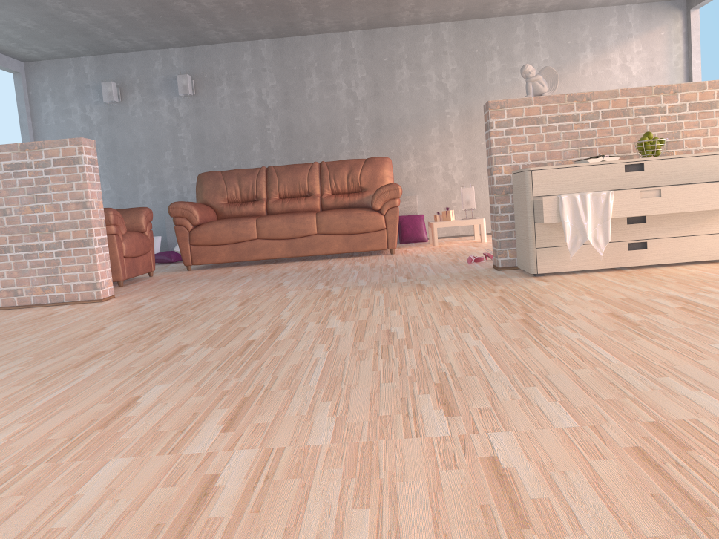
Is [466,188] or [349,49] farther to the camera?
[349,49]

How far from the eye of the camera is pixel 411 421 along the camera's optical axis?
58.3 inches

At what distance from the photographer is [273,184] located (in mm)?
6766

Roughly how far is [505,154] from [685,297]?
5.47ft

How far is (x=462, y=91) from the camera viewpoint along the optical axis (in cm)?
761

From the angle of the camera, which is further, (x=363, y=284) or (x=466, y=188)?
(x=466, y=188)

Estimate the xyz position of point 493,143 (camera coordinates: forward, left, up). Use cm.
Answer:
(408, -83, 78)

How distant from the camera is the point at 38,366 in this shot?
2.43m

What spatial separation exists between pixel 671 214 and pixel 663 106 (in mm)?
802

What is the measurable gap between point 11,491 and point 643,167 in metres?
3.41

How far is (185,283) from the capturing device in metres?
5.00

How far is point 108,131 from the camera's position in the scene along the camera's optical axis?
7.81 metres

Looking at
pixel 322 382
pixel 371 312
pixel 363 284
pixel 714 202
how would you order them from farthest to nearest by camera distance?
pixel 363 284 > pixel 714 202 > pixel 371 312 > pixel 322 382

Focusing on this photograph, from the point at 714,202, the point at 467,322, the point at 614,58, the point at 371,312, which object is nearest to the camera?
the point at 467,322

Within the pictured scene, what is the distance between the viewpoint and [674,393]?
4.98 feet

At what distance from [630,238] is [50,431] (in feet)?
10.2

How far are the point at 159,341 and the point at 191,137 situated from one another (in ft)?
18.1

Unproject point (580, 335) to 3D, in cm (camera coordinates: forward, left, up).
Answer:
(217, -73, -22)

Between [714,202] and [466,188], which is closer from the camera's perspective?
[714,202]

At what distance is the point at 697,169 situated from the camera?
142 inches

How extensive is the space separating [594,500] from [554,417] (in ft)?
1.30

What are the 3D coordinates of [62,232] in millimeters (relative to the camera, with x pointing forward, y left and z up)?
(4236, 1907, 241)

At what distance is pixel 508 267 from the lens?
4.15 metres
